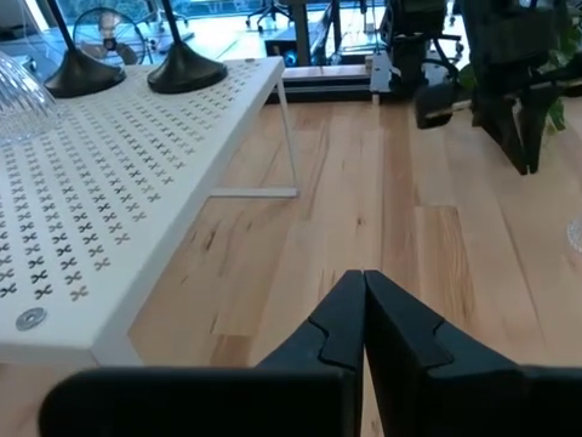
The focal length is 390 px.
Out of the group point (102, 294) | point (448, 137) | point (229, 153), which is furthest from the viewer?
point (448, 137)

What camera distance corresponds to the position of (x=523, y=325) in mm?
295

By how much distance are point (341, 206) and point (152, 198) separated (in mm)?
271

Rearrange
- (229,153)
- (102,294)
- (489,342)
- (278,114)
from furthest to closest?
(278,114) → (489,342) → (229,153) → (102,294)

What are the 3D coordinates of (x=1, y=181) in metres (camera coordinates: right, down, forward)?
(-0.174, -0.022, 0.254)

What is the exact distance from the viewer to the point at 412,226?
0.41 metres

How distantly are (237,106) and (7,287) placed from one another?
0.19m

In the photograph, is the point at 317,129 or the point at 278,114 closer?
the point at 317,129

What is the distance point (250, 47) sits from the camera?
3.61 meters

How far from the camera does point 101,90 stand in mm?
374

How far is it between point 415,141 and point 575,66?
225 mm

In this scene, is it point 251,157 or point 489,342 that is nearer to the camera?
point 489,342

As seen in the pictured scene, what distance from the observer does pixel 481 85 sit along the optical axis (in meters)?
0.37

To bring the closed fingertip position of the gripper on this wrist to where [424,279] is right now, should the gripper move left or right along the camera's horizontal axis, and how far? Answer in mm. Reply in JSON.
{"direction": "right", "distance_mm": 102}

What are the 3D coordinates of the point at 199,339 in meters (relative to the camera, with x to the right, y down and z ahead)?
(-0.076, 0.101, 0.335)

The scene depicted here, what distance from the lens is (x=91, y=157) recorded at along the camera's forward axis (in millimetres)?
264

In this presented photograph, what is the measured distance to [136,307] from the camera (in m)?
0.17

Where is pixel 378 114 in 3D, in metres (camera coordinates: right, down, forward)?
(0.145, -0.170, 0.633)

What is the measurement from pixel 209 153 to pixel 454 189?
31.2 centimetres

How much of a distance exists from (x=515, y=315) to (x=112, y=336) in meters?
0.29

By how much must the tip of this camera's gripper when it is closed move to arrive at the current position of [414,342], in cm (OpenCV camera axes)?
(0.0, 0.1, -4.4)

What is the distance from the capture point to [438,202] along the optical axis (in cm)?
43.3

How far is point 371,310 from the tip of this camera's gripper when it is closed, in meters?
0.02

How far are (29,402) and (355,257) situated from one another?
0.946 feet

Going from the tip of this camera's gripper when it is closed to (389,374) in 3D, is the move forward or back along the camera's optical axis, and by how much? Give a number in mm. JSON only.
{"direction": "back", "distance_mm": 32}

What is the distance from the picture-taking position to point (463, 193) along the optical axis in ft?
1.44

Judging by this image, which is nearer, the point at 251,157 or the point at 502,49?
the point at 502,49
